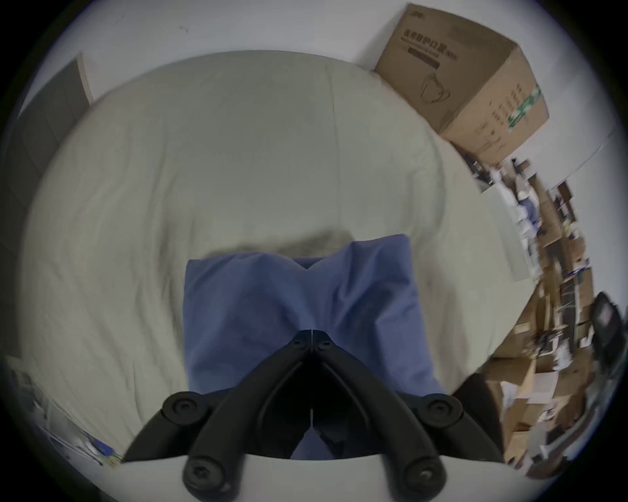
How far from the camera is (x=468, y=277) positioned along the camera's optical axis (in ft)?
0.799

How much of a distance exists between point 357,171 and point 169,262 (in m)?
0.271

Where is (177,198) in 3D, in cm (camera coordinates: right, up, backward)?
(-16.7, 6.5, -18.1)

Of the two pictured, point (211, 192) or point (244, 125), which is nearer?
point (211, 192)

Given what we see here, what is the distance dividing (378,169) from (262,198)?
190 mm

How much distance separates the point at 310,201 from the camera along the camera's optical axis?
21.7 centimetres

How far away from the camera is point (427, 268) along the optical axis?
223 millimetres

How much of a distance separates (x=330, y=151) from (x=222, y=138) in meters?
0.169

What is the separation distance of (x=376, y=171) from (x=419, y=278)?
6.85 inches

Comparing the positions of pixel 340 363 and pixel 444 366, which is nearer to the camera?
pixel 340 363

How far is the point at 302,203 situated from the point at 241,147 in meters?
0.130

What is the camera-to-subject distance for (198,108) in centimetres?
24.6

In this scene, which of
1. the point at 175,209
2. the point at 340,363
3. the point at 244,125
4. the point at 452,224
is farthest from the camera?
the point at 452,224

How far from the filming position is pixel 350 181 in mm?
244

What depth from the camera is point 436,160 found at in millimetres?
347

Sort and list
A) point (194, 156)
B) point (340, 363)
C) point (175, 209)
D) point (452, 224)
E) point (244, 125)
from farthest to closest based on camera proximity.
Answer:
point (452, 224) → point (244, 125) → point (194, 156) → point (175, 209) → point (340, 363)

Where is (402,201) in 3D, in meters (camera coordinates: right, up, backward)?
(0.133, 0.077, -0.256)

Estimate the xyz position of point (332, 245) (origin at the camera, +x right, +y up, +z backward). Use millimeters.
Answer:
(20, 7, -203)

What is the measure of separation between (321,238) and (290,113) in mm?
259

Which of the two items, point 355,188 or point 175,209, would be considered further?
point 355,188

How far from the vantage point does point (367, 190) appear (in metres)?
0.245

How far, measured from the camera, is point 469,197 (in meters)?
0.339

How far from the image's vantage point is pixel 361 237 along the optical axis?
0.214 meters
